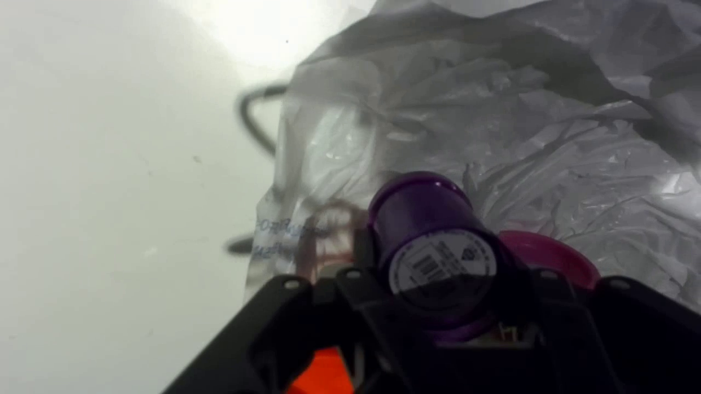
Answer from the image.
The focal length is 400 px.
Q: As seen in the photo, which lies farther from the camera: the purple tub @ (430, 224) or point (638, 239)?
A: Farther: point (638, 239)
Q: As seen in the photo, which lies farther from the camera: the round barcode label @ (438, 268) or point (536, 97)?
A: Farther: point (536, 97)
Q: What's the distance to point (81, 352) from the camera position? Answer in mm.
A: Point (81, 352) sits about 263mm away.
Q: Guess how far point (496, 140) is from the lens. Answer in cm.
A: Roughly 19.0cm from the viewpoint.
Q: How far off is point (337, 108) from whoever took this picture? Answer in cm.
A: 17.3cm from the camera.
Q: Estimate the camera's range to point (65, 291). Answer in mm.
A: Roughly 245mm from the viewpoint.
